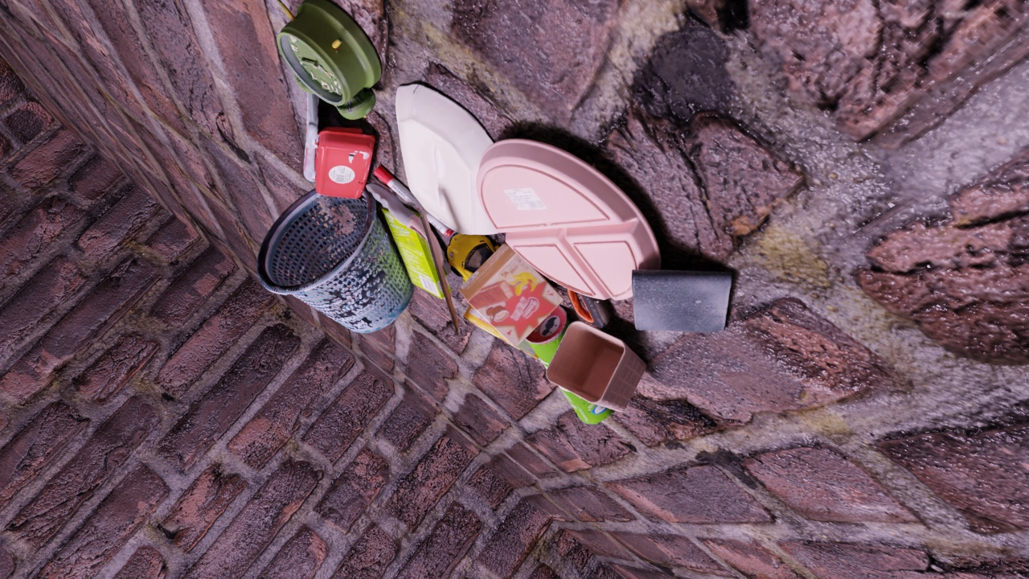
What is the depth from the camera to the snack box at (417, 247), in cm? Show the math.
Opposite edges: (383, 207), (443, 297)
True size across the line of sight: about 17.4 cm
Size in pixels = sqrt((443 - 383)^2 + (297 - 207)^2) = 108 px
Focal length: about 740 px
Depth = focal length * true size / size in pixels = 740 * 17.4 / 108 = 119.2 cm
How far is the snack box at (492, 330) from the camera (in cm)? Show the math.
Opposite edges: (465, 312), (536, 355)
True size across the line of sight: about 12.8 cm
Size in pixels = sqrt((536 - 465)^2 + (355 - 312)^2) = 83 px
Depth = focal length * true size / size in pixels = 740 * 12.8 / 83 = 114.1 cm
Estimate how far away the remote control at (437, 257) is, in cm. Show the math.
Opposite edges: (397, 245), (453, 274)
True size across the line of sight: about 10.7 cm
Size in pixels = sqrt((453 - 397)^2 + (274 - 245)^2) = 63 px
Depth = focal length * true size / size in pixels = 740 * 10.7 / 63 = 125.7 cm
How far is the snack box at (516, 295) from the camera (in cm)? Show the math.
Opposite edges: (477, 269), (535, 328)
True size across the line of sight: about 11.1 cm
Size in pixels = sqrt((535 - 477)^2 + (328 - 269)^2) = 83 px
Depth = focal length * true size / size in pixels = 740 * 11.1 / 83 = 99.0 cm
